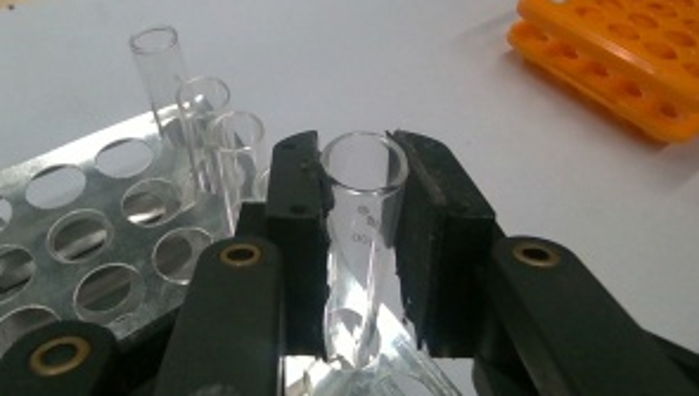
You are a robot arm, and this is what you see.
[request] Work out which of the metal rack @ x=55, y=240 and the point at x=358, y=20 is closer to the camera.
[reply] the metal rack @ x=55, y=240
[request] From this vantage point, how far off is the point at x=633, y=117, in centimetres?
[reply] around 30.7 centimetres
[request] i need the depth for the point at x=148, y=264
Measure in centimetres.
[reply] around 14.8 centimetres
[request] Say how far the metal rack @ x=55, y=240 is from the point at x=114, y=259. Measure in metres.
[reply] around 0.020 metres
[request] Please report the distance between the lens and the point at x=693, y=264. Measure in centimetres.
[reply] around 26.7 centimetres
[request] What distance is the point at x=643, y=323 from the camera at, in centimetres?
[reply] around 24.3 centimetres
